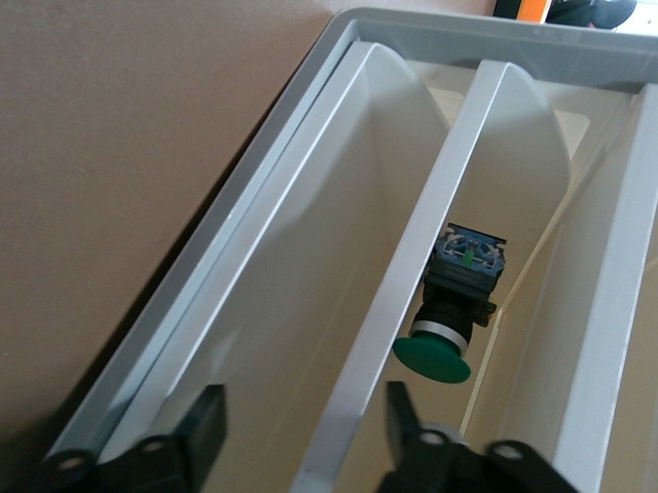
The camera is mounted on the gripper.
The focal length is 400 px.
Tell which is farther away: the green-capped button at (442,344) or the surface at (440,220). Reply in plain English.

That's the green-capped button at (442,344).

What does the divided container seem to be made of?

Moulded plastic

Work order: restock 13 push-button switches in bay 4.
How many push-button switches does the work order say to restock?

The work order says to restock 13 push-button switches.

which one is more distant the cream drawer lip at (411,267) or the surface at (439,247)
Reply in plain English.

The surface at (439,247) is farther.

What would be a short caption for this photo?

Gripper above a green push button in a divided bin

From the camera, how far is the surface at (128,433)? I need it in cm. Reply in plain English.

It's 13.5 cm away.

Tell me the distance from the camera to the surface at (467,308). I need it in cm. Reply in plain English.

Somewhere near 19.6 cm.

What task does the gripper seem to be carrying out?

It seems to be reaching into a divided bin to pick up a push-button switch.

